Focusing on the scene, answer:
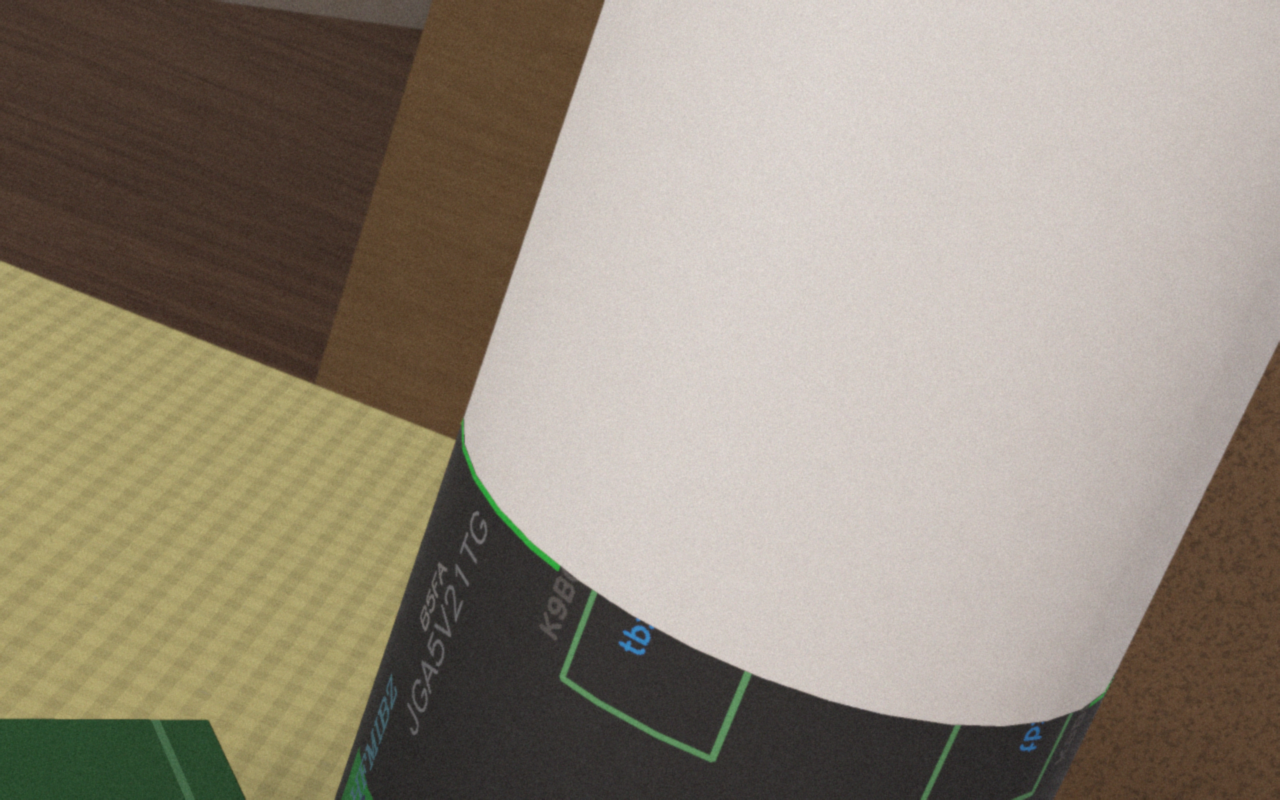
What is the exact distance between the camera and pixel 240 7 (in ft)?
12.450

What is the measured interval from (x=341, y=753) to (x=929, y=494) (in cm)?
27.4

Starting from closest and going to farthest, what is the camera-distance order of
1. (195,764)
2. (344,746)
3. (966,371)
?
(966,371) < (195,764) < (344,746)

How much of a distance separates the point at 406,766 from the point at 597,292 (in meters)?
0.067

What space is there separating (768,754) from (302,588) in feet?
1.017

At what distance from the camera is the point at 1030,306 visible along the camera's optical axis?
0.687 feet

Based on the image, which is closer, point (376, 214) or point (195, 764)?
point (195, 764)

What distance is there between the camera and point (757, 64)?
211 mm

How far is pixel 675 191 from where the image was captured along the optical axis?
0.720 feet

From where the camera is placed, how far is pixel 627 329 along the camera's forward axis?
225 millimetres

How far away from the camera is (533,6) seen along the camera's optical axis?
1.764 metres

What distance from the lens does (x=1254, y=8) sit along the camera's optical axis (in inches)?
7.99

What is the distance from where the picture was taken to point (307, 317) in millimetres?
2616

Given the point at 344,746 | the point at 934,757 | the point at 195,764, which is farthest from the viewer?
the point at 344,746

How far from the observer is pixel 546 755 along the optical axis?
23.8 centimetres

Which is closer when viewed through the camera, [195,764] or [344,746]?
[195,764]

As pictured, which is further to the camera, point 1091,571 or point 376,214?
point 376,214

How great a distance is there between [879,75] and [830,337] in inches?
1.06

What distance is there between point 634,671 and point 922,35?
76mm

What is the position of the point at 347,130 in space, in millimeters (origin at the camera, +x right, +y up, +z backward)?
(-468, 432, -3354)

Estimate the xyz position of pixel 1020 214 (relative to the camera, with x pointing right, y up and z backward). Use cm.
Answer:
(3.7, 1.8, -20.6)

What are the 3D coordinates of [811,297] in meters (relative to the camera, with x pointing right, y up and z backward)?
(0.017, 0.010, -0.212)
